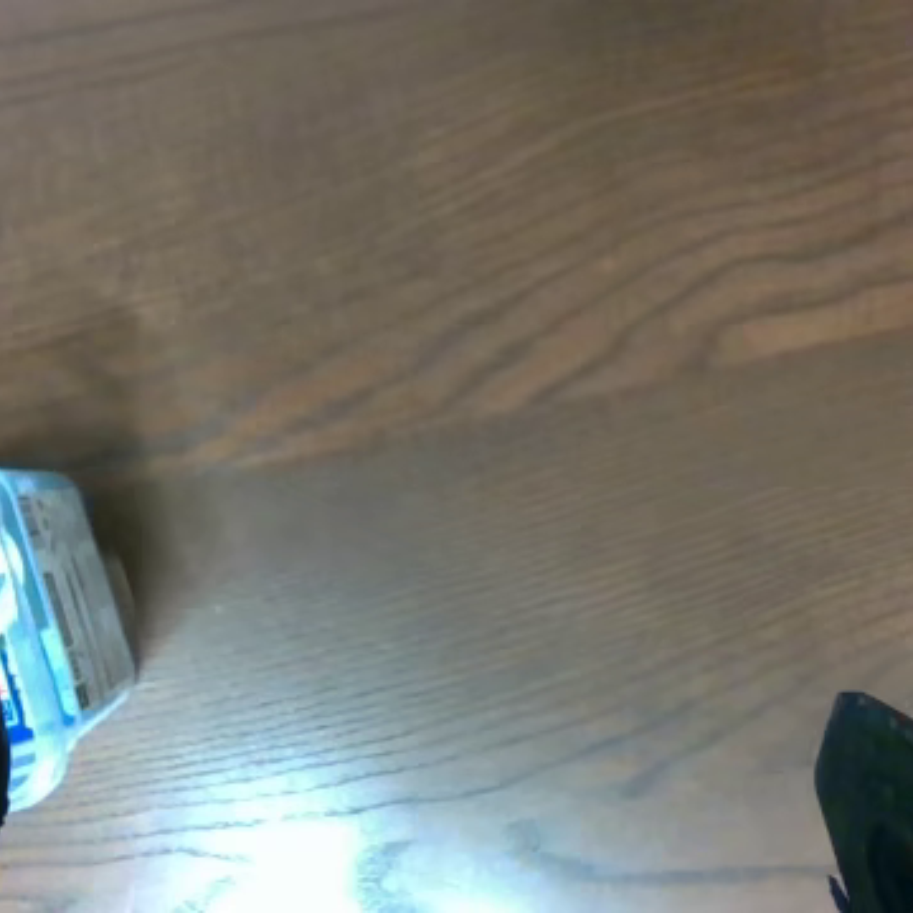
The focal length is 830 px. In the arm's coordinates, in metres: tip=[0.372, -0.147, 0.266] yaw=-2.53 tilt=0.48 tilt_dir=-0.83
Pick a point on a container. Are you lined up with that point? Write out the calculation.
Container: pixel (31, 637)
Spot straight below the gripper: (456, 558)
Gap right in the image ≈ -0.152 m
Gap up in the image ≈ -0.024 m
Image right, in the arm's axes = (cos(yaw), sin(yaw)) = (cos(-2.53), sin(-2.53)) = (-0.819, -0.574)
Image up, in the arm's axes = (-sin(yaw), cos(yaw)) = (0.574, -0.819)
Move = gap right × image right + gap up × image up = -0.152 × (-0.819, -0.574) + (-0.024) × (0.574, -0.819) = (0.111, 0.107) m
New position = tip + move = (0.372, -0.147) + (0.111, 0.107) = (0.483, -0.040) m
Length of the move = √(0.111² + 0.107²) = 0.154 m
Lined up (within 0.02 m)? 0.154 ≥ 0.02, so no
